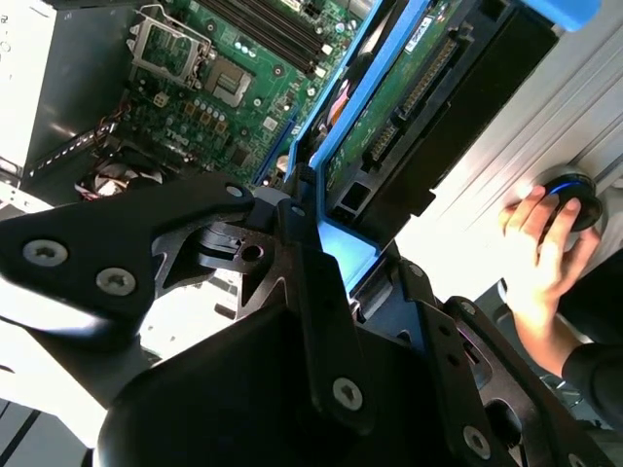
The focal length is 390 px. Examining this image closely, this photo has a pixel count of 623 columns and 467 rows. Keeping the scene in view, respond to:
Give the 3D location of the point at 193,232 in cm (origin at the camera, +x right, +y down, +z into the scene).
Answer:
(-3.1, 0.0, 10.3)

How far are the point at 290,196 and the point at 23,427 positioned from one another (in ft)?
4.723

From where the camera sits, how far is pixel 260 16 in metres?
0.354

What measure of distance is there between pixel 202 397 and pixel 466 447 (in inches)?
1.86

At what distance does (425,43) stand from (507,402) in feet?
0.326

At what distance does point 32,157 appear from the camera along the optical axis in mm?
305

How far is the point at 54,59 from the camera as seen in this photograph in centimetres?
26.5

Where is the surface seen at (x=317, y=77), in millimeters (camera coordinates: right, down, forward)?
(8, -154, 382)

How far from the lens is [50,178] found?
32.9cm

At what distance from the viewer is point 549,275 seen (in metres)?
0.437

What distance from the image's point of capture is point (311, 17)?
348mm

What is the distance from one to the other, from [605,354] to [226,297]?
2.057 feet

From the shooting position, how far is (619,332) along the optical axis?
0.688 metres

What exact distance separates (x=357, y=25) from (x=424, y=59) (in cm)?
28.9

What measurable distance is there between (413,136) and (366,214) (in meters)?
0.029

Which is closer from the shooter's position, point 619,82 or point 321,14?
point 321,14

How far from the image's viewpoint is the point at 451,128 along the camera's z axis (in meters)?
0.107

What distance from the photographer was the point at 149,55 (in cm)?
36.9

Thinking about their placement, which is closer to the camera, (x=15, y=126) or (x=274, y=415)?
(x=274, y=415)

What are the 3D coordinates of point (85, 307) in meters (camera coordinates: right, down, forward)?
(-0.036, 0.012, 0.061)

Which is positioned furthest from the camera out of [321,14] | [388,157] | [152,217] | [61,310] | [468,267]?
[468,267]

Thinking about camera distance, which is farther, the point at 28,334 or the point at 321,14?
the point at 321,14

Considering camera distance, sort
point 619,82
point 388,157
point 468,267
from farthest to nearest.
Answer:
point 468,267
point 619,82
point 388,157
